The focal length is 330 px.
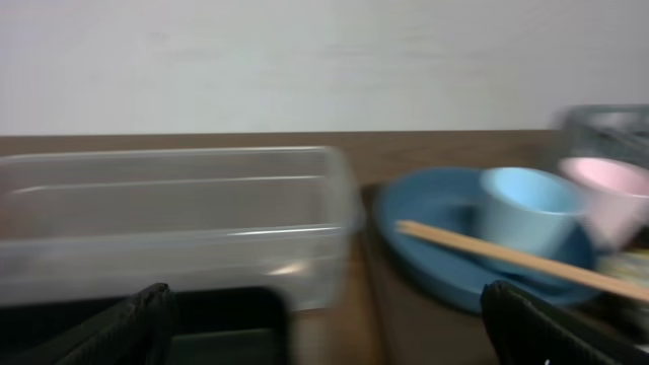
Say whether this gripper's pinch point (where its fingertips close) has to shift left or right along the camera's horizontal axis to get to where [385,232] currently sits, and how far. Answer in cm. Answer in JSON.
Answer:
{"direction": "right", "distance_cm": 5.7}

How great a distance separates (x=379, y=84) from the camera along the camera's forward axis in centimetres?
58.5

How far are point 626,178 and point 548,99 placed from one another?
0.35 meters

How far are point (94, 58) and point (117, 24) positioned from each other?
0.226 ft

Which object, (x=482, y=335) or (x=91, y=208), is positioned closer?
(x=482, y=335)

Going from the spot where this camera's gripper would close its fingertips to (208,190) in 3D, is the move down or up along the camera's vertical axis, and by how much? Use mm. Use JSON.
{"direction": "up", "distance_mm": 27}

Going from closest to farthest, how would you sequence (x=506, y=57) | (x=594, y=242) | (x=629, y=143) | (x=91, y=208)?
(x=594, y=242) → (x=91, y=208) → (x=629, y=143) → (x=506, y=57)

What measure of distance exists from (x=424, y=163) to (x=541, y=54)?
1.008 ft

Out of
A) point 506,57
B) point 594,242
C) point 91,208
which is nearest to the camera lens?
point 594,242

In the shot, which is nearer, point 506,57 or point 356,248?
point 356,248

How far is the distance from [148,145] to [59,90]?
0.551 feet

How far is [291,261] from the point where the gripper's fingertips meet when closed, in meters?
0.15

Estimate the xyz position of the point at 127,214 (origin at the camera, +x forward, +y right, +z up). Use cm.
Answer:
(34.4, -21.0, -3.3)

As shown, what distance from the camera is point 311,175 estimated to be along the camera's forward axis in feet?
1.13

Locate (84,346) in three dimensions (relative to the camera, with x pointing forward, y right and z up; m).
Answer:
(0.063, -0.047, -0.032)

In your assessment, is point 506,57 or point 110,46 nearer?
point 110,46

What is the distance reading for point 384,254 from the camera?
34.4cm

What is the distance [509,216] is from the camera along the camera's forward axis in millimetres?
280

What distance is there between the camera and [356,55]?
0.56 meters

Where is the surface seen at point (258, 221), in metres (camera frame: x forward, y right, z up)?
(0.369, -0.077, -0.043)

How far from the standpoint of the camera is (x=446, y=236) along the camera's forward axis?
0.33 m

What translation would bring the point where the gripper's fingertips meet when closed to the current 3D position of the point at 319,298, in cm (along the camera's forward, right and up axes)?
(18.6, -0.5, -6.5)

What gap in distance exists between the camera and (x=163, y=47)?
52.1cm

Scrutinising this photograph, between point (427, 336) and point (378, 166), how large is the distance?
291 millimetres

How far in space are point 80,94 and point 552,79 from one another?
83.6 centimetres

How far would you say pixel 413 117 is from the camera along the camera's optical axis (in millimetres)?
621

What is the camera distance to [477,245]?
30.6 centimetres
